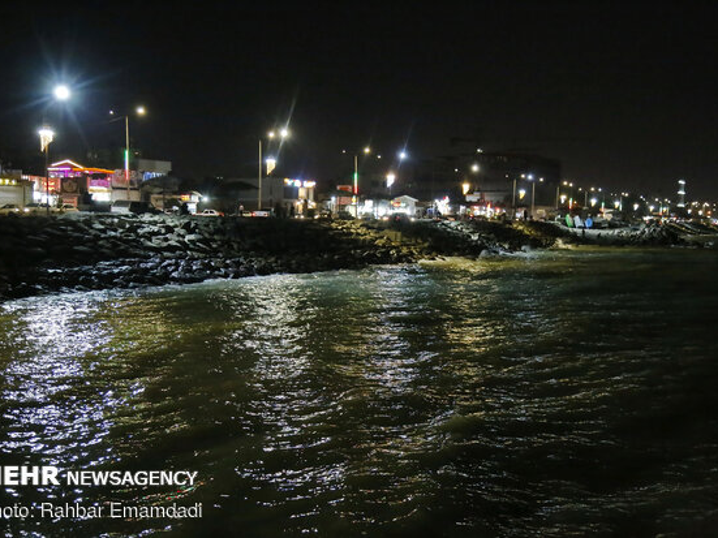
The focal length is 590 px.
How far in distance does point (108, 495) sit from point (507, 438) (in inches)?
171

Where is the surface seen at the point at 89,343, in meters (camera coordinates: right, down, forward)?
(-5.42, 1.49, 11.88)

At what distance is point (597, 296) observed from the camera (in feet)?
71.0

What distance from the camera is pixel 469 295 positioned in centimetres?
2112

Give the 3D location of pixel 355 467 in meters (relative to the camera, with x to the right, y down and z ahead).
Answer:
(-0.04, 2.05, 6.14)

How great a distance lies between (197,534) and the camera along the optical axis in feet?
15.9

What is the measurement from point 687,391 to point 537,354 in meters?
2.87

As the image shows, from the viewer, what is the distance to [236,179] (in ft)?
260

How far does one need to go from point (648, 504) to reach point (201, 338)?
31.1ft

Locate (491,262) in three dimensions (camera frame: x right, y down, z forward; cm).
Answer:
(858, -42, 3825)

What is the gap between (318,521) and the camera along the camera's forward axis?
16.5 feet

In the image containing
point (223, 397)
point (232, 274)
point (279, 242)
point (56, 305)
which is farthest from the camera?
point (279, 242)

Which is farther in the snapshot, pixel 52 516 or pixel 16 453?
pixel 16 453

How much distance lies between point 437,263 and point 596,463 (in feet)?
97.7

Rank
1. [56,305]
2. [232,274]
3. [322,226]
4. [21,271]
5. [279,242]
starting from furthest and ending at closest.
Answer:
[322,226] → [279,242] → [232,274] → [21,271] → [56,305]

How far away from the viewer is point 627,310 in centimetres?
1787

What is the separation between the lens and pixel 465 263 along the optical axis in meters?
36.5

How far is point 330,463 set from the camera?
623 cm

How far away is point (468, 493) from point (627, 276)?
27.6 meters

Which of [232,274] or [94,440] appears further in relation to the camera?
[232,274]

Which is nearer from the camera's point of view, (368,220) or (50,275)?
(50,275)

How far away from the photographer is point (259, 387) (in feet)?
29.5

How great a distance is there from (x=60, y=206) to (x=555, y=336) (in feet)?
116
